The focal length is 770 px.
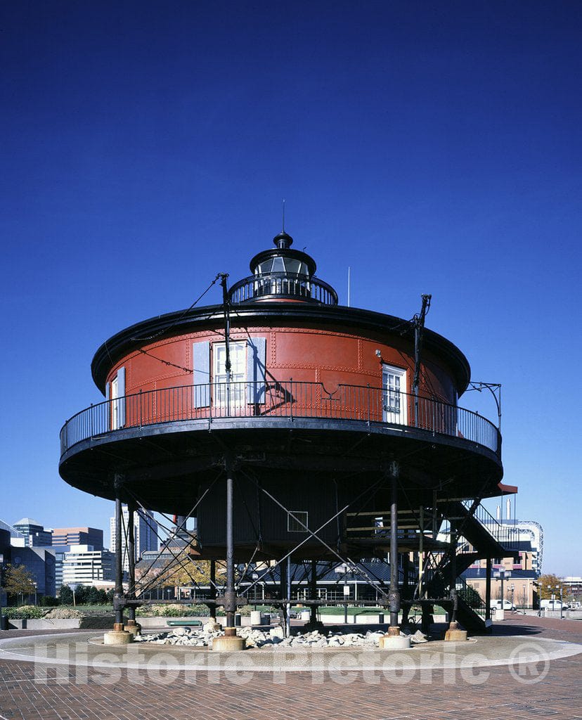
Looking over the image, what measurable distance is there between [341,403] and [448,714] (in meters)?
11.2

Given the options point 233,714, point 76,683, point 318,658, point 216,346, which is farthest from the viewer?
point 216,346

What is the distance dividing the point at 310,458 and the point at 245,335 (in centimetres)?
386

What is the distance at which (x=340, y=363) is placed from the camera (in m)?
21.5

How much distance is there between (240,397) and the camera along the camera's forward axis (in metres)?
20.8

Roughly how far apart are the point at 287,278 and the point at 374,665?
41.5 feet

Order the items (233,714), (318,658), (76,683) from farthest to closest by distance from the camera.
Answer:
(318,658), (76,683), (233,714)

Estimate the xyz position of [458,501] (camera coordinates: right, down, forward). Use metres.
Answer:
(5.59, 4.73, 25.61)

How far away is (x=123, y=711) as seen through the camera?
1066cm

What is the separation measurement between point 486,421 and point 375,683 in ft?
37.6

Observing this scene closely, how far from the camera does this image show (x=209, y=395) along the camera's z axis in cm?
2089

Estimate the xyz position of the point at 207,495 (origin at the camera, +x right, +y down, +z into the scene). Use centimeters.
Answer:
(-253, 407, 2309)

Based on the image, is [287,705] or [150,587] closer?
[287,705]

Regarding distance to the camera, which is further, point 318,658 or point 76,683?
point 318,658

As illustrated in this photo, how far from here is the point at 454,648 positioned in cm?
1958

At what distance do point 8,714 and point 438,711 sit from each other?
5.90 m

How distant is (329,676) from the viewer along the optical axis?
14133mm

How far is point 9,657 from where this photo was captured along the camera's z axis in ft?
59.4

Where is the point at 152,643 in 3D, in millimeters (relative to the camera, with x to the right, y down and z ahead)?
(-3858, 7863, 21328)

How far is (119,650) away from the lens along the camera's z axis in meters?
19.3

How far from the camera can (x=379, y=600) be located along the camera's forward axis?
2041 centimetres

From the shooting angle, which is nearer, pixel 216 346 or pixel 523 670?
pixel 523 670

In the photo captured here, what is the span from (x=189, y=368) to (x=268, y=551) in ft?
19.2
